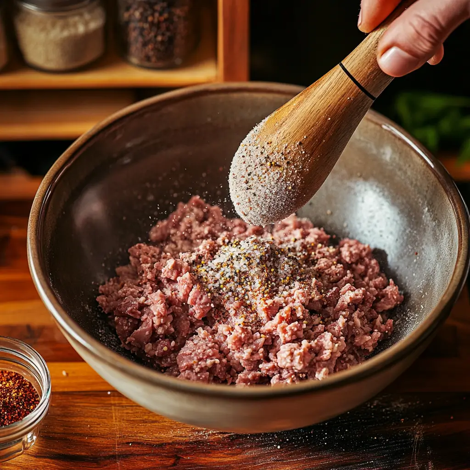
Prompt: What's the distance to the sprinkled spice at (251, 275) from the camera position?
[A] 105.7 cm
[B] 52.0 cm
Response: B

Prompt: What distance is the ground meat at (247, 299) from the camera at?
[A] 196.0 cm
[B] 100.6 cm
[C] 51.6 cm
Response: C

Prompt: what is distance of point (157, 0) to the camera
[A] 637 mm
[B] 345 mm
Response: A

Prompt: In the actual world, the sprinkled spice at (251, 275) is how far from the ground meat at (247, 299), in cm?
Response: 1.4 cm

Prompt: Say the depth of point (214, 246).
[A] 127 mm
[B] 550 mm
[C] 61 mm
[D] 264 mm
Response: B

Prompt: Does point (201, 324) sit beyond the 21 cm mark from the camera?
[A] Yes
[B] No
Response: A

